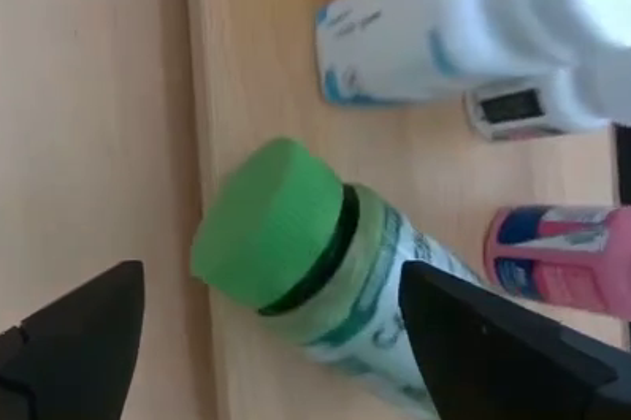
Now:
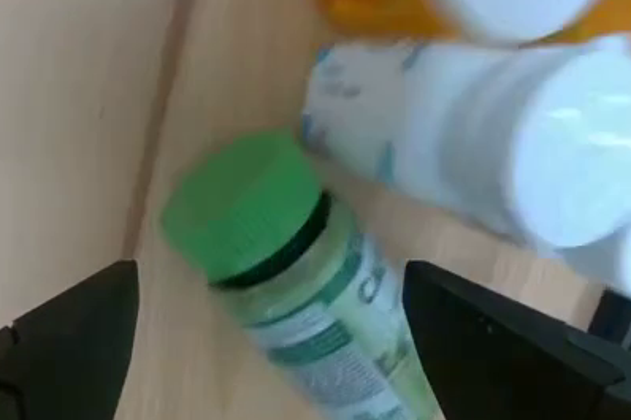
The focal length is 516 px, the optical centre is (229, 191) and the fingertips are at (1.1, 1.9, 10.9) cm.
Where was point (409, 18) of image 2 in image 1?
out of view
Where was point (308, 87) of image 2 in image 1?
[318, 49]
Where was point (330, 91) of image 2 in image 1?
[345, 32]
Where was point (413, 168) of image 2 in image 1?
[463, 45]
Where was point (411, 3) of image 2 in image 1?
out of view
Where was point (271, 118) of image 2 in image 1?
[297, 101]
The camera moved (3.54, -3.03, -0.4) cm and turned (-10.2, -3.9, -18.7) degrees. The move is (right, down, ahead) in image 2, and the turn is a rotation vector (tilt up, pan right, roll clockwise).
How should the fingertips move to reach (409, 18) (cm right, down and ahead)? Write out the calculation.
Same point in image 1: out of view, so can't triangulate
Estimated depth ≈ 13.0 cm
Right of the camera = (x − centre x) × depth ÷ focal length = (409 − 229) × 13.0 ÷ 516 = 4.5 cm
Down from the camera = (y − centre y) × depth ÷ focal length = (18 − 191) × 13.0 ÷ 516 = -4.4 cm
Offset = (right, down, depth) − fingertips = (4.5, -4.4, 13.0) − (1.1, 1.9, 10.9) = (3.4, -6.3, 2.1) cm
Between the fingers? no
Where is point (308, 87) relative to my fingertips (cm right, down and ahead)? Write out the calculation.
Same point in image 1: (318, 49)
Lens distortion: small
Corrected for the turn = (318, 49) rotated by (10.2, 3.9, 18.7) degrees = (421, -12)
Parallax in x = 421 − 308 = 113 px
Pixels from centre = 421 − 229 = 192 px
Depth = (focal length × move right − pixels from centre × move ahead) ÷ parallax = (516 × 3.54 − 192 × (-0.4)) ÷ 113 = (1826.64 − (-76.8)) ÷ 113 = 1903.44 ÷ 113 = 16.8 cm
Right of the camera = (x − centre x) × depth ÷ focal length = (308 − 229) × 16.8 ÷ 516 = 2.6 cm
Down from the camera = (y − centre y) × depth ÷ focal length = (87 − 191) × 16.8 ÷ 516 = -3.4 cm
Offset = (right, down, depth) − fingertips = (2.6, -3.4, 16.8) − (1.1, 1.9, 10.9) = (1.5, -5.3, 5.9) cm
Between the fingers? no
